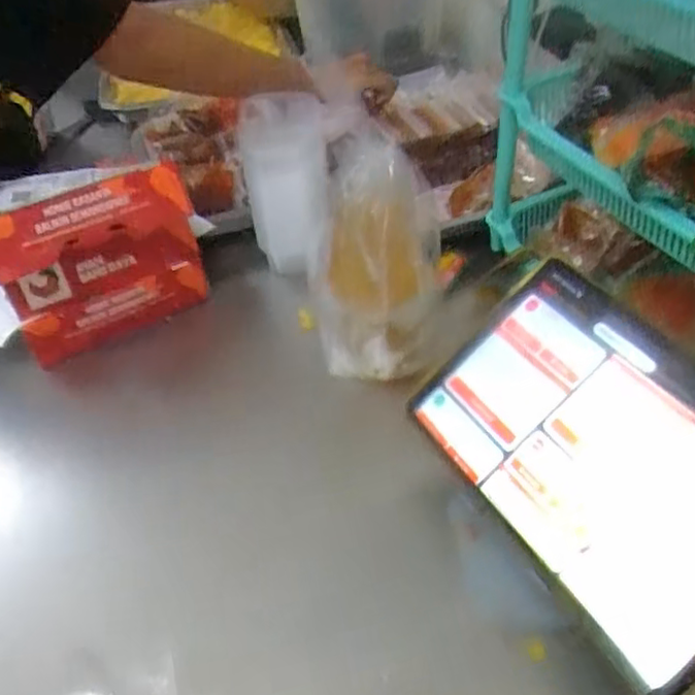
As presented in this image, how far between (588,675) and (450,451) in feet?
0.53

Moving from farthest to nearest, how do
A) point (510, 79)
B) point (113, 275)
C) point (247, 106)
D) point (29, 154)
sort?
point (29, 154)
point (247, 106)
point (113, 275)
point (510, 79)

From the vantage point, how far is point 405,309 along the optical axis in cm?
56.8

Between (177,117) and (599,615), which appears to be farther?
(177,117)

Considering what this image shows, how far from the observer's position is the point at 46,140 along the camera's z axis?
100.5 centimetres

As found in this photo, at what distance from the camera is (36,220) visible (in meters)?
0.59

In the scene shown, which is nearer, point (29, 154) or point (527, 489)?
point (527, 489)

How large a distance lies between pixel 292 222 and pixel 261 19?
730mm

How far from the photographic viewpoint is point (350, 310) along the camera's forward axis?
57.7 centimetres

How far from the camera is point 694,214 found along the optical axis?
1.607 ft

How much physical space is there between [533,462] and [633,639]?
12.1 cm

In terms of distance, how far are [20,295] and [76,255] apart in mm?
61

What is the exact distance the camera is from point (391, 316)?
56.7 cm

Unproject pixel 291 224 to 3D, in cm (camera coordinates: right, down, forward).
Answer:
(-5.8, -12.8, 71.7)

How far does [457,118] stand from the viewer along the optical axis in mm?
943

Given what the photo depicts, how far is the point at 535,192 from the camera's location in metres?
0.77

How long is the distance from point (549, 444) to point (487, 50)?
72.9 cm

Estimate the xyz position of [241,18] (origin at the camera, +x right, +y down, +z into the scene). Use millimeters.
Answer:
(-189, -590, 1237)

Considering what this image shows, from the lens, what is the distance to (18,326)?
2.105ft

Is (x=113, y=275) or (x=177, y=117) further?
(x=177, y=117)

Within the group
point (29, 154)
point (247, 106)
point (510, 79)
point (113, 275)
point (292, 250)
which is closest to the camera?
point (510, 79)

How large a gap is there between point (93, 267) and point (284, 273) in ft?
0.67

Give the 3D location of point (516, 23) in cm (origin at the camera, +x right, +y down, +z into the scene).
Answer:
(13.8, -26.5, 56.4)
